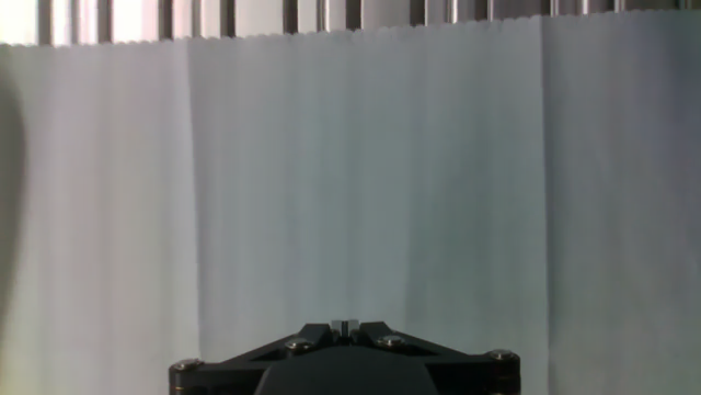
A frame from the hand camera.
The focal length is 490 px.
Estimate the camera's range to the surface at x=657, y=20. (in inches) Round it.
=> 12 in.
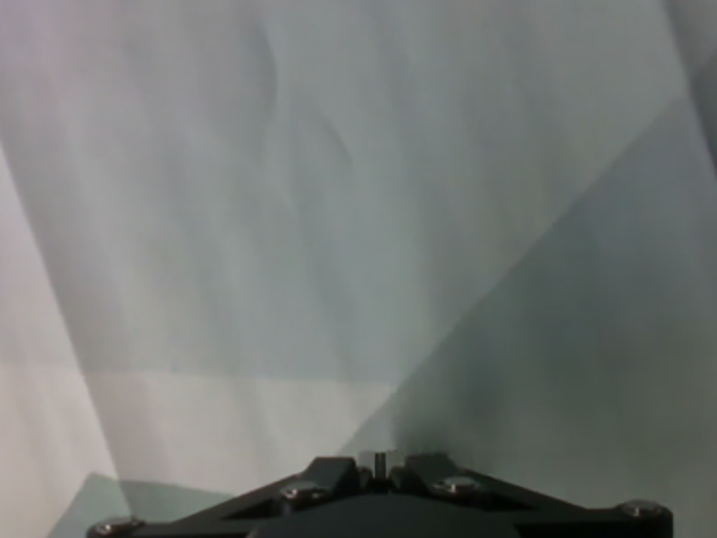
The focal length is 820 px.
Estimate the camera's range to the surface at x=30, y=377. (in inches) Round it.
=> 12 in.
